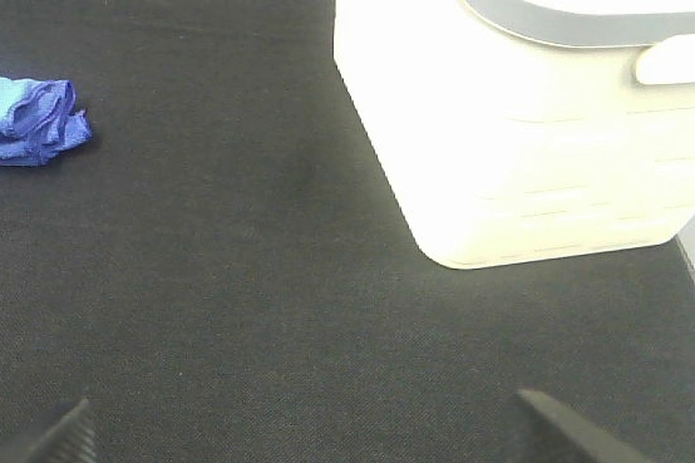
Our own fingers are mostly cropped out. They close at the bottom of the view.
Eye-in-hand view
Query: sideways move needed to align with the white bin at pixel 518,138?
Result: Right by 124 millimeters
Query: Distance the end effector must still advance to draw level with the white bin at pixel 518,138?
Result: 236 millimeters
